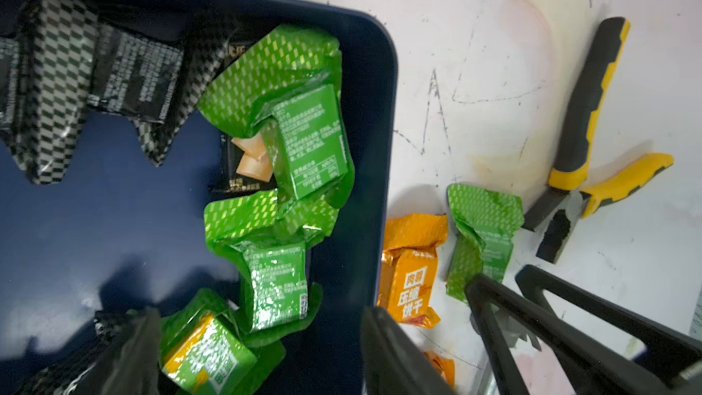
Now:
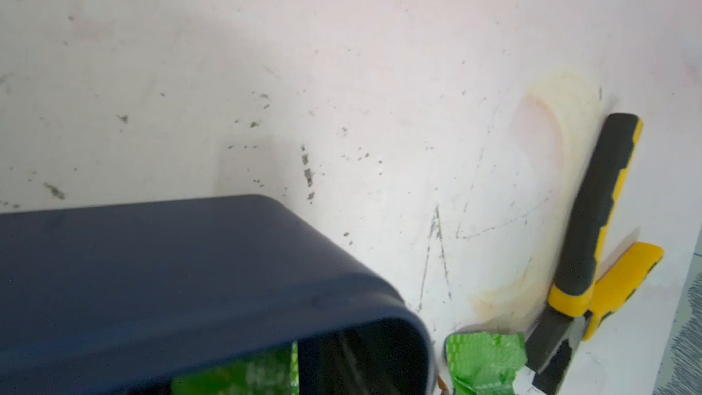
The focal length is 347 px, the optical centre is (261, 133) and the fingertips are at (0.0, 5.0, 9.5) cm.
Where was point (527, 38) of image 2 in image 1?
out of view
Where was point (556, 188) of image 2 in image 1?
[549, 79]
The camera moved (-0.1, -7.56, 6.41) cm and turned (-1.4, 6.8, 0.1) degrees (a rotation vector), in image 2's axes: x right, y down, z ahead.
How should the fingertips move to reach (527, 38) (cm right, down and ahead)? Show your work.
In image 1: out of view, so can't triangulate
Estimated depth: about 17.5 cm
Right of the camera: about 13.5 cm
Down from the camera: about -4.5 cm
Offset = (right, down, depth) - fingertips = (13.5, -4.5, 17.5) - (0.0, 5.0, 9.5) = (13.5, -9.5, 8.0) cm
Would closing now pinch that exact spot? no
